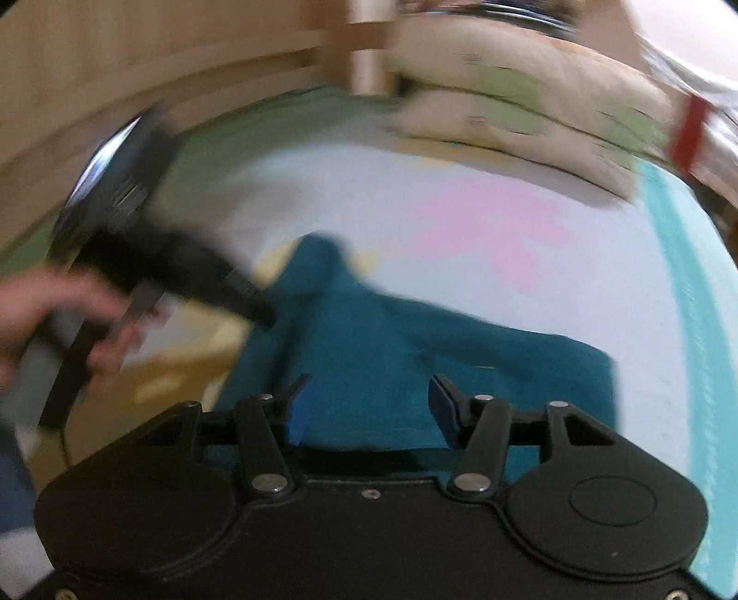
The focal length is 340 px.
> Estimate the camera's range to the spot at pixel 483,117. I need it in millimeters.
567 millimeters
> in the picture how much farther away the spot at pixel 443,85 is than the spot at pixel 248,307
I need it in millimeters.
392 millimeters
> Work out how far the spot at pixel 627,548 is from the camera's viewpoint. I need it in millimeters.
34 millimeters
